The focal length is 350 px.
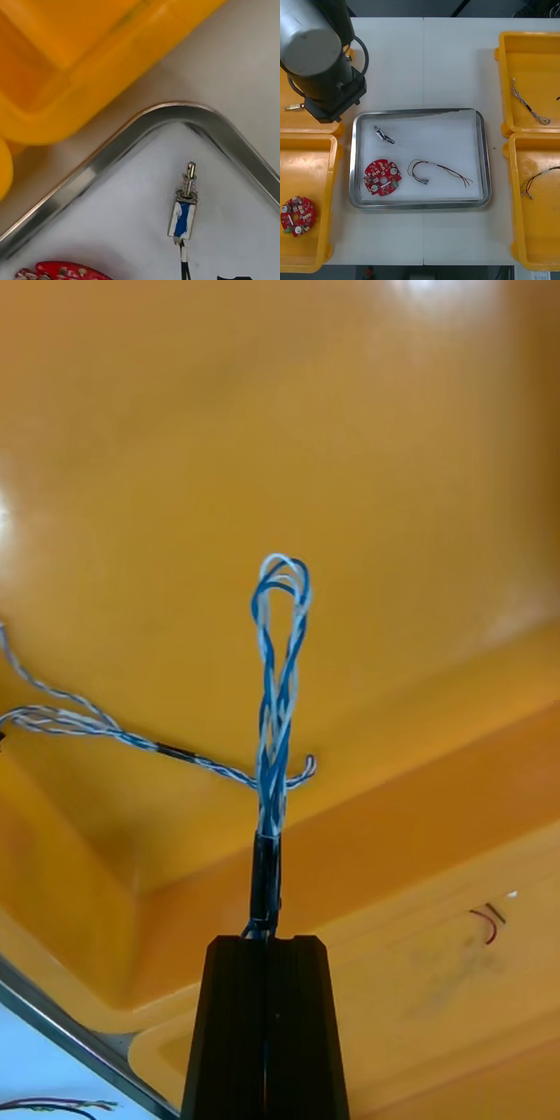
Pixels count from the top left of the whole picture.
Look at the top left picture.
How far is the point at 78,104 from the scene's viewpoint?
15.3 cm

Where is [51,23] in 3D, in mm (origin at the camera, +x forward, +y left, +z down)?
(202, 52, -68)

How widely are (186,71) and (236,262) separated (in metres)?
0.148

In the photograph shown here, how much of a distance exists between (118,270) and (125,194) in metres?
0.066

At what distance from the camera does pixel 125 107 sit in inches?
8.82

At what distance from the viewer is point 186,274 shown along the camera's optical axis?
0.870ft

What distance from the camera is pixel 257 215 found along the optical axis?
24.9 cm

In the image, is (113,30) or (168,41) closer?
(168,41)

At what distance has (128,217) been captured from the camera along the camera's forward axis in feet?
0.820

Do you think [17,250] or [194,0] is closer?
[194,0]

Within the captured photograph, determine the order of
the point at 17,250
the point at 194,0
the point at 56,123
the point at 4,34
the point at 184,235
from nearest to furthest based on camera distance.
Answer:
the point at 194,0, the point at 56,123, the point at 4,34, the point at 184,235, the point at 17,250

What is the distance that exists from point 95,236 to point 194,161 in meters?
0.090

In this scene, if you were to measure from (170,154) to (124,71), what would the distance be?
97 millimetres

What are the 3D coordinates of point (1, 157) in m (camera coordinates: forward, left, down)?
(0.164, 0.065, 0.008)

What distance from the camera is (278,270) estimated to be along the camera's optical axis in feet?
0.875

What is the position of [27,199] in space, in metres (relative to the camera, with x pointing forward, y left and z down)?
(0.248, 0.079, 0.041)

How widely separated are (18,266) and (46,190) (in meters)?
0.068

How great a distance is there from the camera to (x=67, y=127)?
6.18 inches

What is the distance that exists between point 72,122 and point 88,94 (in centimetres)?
1.5

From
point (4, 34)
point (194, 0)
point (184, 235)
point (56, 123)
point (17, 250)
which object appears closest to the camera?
point (194, 0)

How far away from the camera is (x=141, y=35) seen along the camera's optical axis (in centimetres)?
14.1

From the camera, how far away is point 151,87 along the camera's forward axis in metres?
0.219

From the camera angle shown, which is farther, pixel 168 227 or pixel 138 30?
pixel 168 227
